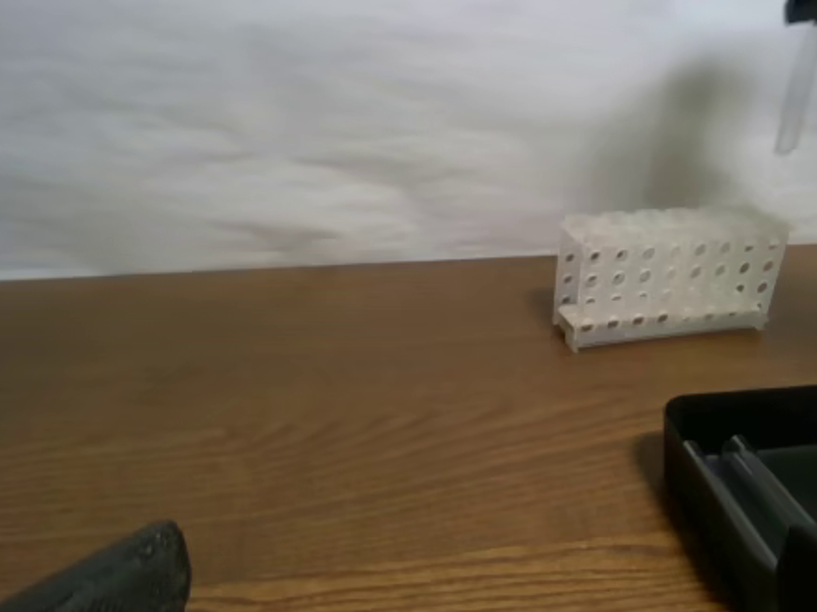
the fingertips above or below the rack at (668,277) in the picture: below
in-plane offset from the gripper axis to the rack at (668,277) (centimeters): 14 to the right; 9 down
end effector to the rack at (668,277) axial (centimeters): 38
